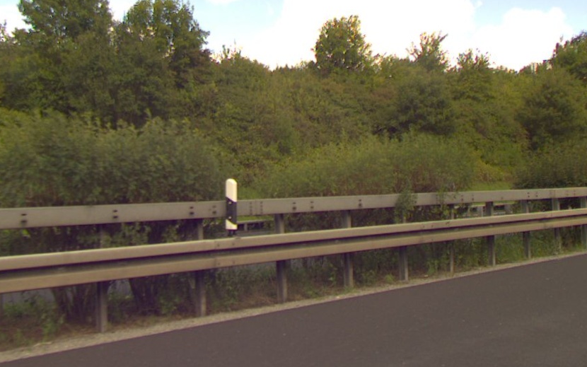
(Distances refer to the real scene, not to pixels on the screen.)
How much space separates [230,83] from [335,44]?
1181cm

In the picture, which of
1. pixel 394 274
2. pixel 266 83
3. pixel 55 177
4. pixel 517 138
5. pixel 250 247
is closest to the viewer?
pixel 55 177

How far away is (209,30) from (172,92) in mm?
5288

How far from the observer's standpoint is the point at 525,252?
45.5 ft

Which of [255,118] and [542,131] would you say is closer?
[255,118]

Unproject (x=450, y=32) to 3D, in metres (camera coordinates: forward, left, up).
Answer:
(60.67, -13.08, 12.28)

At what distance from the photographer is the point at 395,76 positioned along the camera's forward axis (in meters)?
59.0

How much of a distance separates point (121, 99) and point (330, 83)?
19470 mm

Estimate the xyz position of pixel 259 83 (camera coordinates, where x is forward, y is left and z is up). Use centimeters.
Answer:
(4553, 227, 627)

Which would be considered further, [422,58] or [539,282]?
[422,58]

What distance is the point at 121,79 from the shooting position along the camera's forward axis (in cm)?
3298

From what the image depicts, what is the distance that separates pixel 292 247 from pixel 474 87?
5638 centimetres

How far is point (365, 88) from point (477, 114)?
13353 mm

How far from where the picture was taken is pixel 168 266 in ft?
23.5

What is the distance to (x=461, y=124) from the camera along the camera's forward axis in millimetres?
49350

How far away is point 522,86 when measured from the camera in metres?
73.3

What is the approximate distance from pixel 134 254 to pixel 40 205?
105cm

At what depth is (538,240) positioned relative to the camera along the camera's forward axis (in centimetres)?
1453

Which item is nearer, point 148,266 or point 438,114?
point 148,266

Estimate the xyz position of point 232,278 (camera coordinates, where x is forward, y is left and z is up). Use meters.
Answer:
(10.50, 0.93, -1.36)

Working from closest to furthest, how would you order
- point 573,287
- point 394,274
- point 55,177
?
point 55,177 < point 573,287 < point 394,274

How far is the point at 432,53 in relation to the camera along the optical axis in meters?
60.1

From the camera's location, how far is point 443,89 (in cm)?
4894
